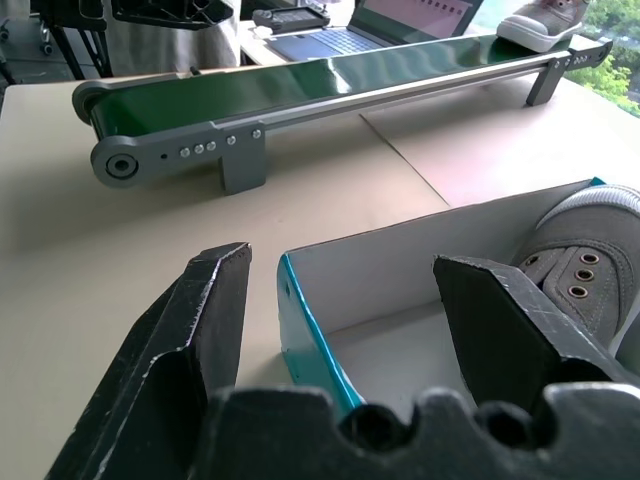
Prompt: Please tell me the depth of the spot at pixel (x=537, y=163) as seen from the camera.
Response: About 454 mm

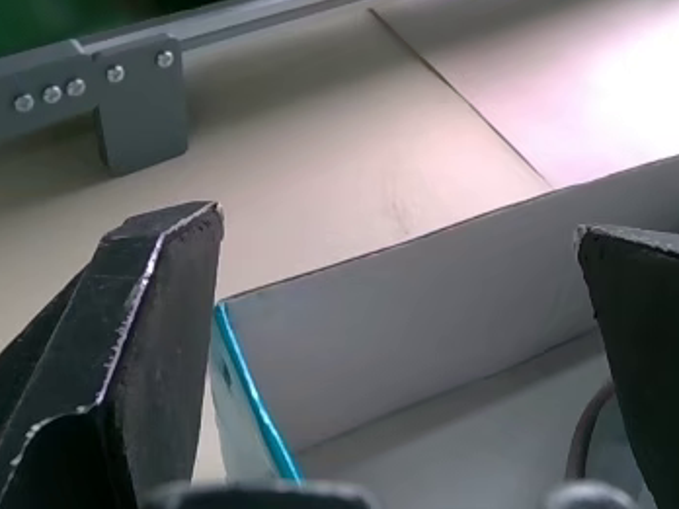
Prompt: Please tell me the depth of the spot at pixel (x=439, y=334) as seen from the camera.
Response: About 257 mm

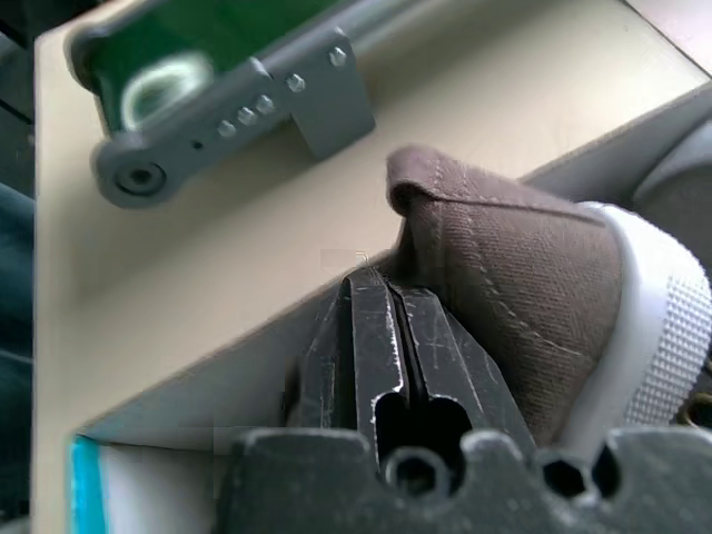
Prompt: Please tell me the depth of the spot at pixel (x=673, y=350) as seen from the camera.
Response: About 90 mm

